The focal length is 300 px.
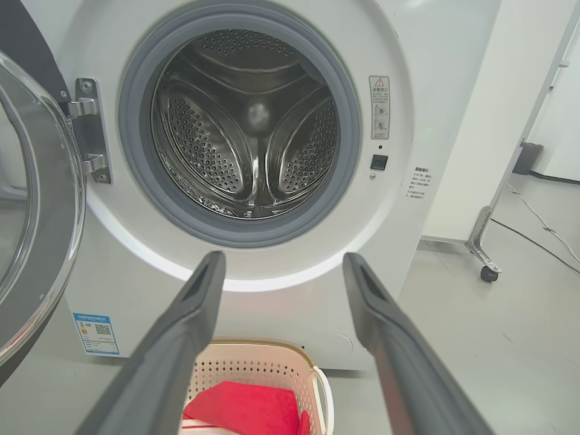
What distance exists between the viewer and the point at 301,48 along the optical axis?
36.3 centimetres

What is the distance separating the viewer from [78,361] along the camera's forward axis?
527 mm

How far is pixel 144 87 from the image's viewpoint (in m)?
0.369

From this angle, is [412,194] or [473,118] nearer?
[412,194]

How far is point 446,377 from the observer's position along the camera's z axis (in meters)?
0.063

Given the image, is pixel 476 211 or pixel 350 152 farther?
pixel 476 211

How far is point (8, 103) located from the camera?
240 millimetres

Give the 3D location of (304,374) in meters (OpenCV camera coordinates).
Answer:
(0.023, 0.258, 0.471)

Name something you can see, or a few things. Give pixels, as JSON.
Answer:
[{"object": "cable", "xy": [573, 254]}]

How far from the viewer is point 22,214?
0.279m

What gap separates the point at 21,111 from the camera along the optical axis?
248 mm

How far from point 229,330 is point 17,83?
0.468 meters

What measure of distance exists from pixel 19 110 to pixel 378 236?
44.1 cm

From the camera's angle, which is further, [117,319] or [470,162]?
[470,162]

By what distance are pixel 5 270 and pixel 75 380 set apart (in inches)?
13.33

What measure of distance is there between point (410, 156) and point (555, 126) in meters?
2.872

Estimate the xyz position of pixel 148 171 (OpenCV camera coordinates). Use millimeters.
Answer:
(-196, -63, 413)

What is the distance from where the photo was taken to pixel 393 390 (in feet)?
0.220
